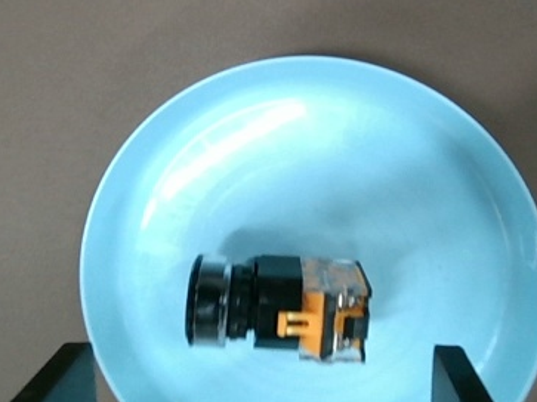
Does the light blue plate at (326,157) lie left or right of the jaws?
right
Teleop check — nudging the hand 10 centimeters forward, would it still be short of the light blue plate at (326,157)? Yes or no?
no
